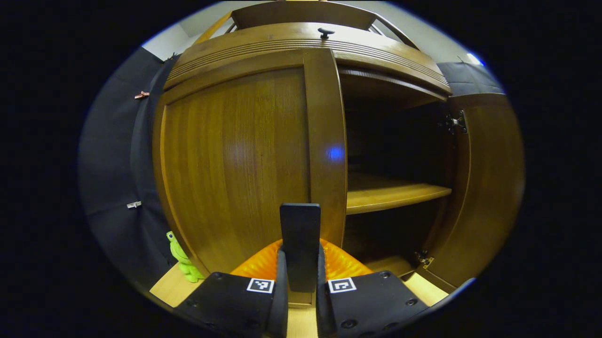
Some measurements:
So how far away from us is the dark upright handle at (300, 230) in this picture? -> 11.6 centimetres
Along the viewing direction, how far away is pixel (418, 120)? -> 27.4 centimetres
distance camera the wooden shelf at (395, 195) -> 20.8 centimetres
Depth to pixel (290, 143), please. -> 14.9 centimetres
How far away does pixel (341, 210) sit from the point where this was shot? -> 15.2 centimetres
